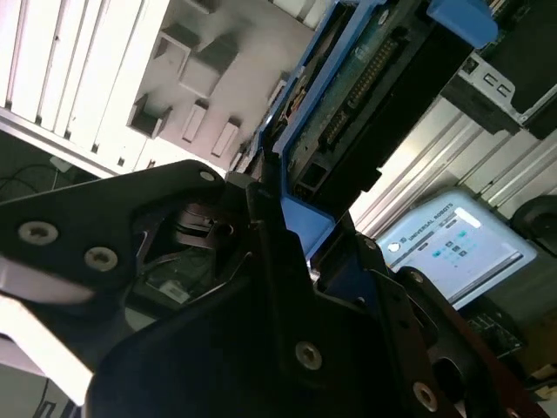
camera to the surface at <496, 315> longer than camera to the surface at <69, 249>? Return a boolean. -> true
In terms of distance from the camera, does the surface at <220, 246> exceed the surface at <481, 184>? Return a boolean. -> false
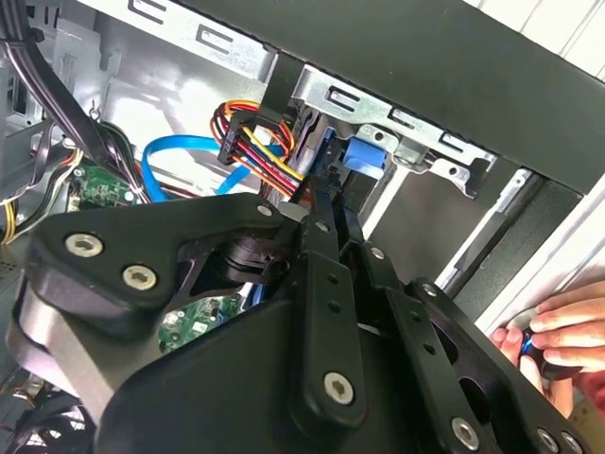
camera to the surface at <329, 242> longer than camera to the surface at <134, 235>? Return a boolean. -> true
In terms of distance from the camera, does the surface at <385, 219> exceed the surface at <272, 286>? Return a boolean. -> true
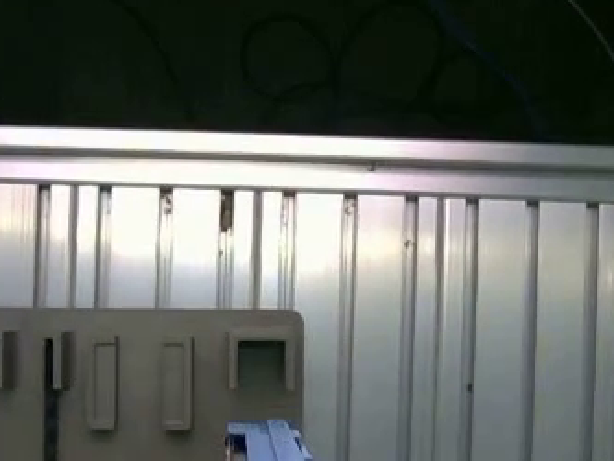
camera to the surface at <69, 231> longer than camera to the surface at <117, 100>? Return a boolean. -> false
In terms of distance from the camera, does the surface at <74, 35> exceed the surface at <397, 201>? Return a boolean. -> true
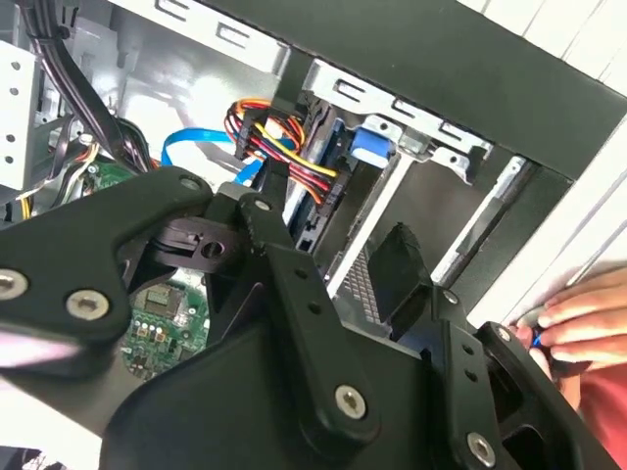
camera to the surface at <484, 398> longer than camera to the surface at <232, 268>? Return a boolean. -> false
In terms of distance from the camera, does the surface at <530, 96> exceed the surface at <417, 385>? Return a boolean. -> true
